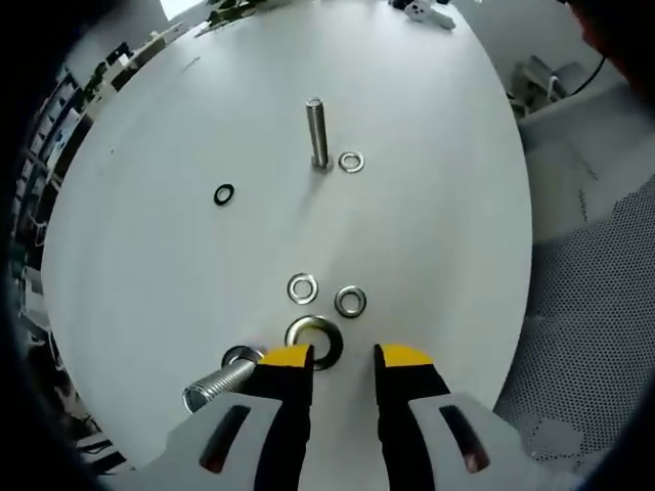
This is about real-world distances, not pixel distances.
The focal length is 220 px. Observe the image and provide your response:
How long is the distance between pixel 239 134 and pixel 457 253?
0.207m

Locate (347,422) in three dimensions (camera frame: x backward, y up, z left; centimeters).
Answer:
(-11.0, -11.6, -0.4)

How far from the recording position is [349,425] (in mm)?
109

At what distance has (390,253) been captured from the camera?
0.450 feet

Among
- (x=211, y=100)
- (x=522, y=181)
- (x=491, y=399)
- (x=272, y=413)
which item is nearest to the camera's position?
(x=272, y=413)

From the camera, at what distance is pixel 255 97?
176 millimetres

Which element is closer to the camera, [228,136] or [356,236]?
[356,236]

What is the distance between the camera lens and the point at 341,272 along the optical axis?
13.4 centimetres

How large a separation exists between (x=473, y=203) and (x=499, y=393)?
16.0 centimetres

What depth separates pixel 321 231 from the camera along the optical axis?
0.460 feet

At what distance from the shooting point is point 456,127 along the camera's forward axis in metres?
0.167

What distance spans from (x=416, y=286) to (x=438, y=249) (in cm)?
3.1

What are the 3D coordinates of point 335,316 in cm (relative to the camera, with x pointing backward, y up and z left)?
(-12.8, -4.1, 0.4)

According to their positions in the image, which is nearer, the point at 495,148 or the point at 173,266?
the point at 173,266

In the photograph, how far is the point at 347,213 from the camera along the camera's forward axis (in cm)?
14.3

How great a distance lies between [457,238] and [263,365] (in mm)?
144

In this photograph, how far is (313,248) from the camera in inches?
5.42

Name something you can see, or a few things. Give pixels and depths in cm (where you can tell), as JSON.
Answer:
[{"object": "loose bolt", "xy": [217, 378], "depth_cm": 7.6}, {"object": "small washer", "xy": [351, 162], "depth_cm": 15.3}, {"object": "grey mesh chair", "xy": [594, 307]}, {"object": "steel threaded stud", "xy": [316, 133], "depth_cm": 11.4}, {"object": "white table", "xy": [430, 225], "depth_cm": 14.2}, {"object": "larger washer", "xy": [314, 341]}]
